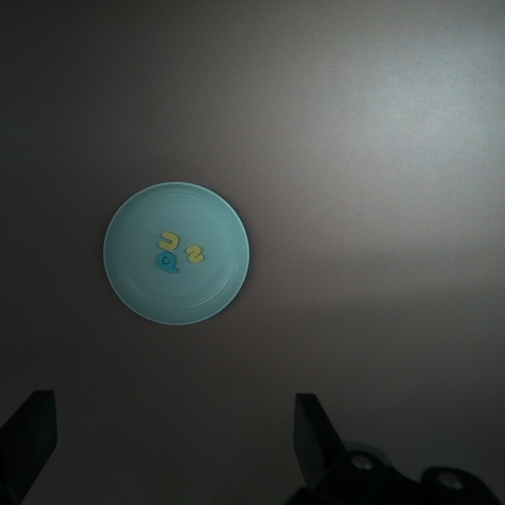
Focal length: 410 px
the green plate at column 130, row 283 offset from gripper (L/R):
0.091 m left
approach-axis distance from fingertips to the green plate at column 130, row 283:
0.412 m
